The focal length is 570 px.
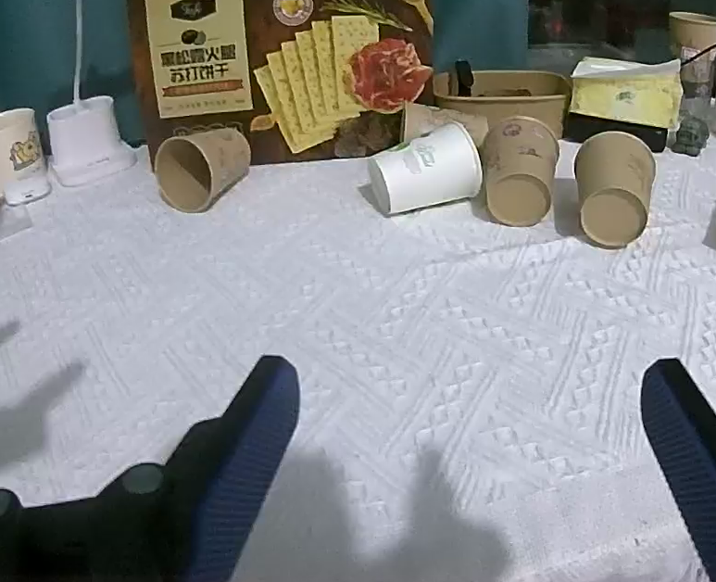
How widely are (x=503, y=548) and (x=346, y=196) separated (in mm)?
377

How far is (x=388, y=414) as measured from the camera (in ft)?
1.03

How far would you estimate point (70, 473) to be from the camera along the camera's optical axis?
288 mm

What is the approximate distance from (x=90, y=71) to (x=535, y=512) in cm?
72.9

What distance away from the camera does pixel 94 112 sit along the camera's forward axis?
625 millimetres

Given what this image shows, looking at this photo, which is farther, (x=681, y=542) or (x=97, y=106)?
(x=97, y=106)

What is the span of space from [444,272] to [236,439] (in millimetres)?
339

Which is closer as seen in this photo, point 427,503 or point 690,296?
point 427,503

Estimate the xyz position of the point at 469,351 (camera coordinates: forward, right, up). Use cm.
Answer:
(35.0, 6.9, -3.9)

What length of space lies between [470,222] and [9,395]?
0.39 meters

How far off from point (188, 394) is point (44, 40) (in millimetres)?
582

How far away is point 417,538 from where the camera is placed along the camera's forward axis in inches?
9.81

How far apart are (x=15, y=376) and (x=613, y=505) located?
0.39 m

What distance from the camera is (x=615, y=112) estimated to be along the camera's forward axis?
0.55m

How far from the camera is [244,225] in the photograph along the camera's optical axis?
511 millimetres

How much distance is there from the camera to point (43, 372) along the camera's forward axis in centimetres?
35.6

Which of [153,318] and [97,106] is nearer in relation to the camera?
[153,318]

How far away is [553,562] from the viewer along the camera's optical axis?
22.7 centimetres

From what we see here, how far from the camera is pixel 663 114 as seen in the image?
1.737ft

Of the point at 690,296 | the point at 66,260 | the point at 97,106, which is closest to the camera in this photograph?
the point at 690,296

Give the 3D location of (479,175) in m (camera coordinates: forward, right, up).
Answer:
(0.476, 0.104, 0.099)

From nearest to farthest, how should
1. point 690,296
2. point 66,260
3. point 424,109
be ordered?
1. point 690,296
2. point 66,260
3. point 424,109

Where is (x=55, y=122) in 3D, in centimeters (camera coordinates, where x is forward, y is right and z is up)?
(60.6, -38.1, 18.7)
